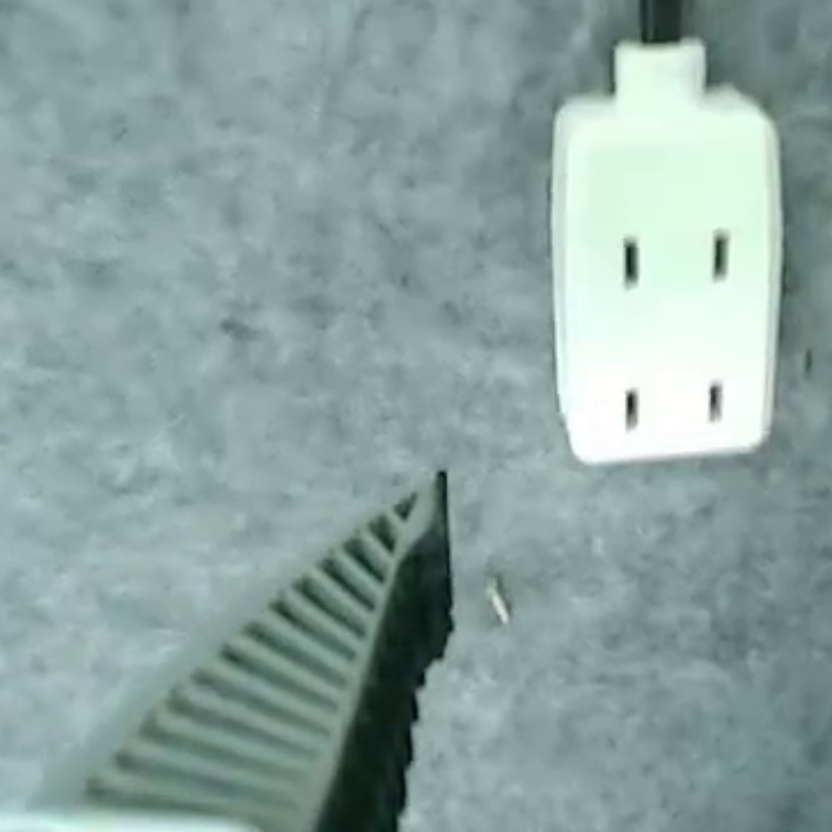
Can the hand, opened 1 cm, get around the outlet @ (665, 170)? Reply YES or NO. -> NO.
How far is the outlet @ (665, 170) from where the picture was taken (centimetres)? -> 13 cm or so.
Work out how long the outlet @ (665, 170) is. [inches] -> close to 2 in
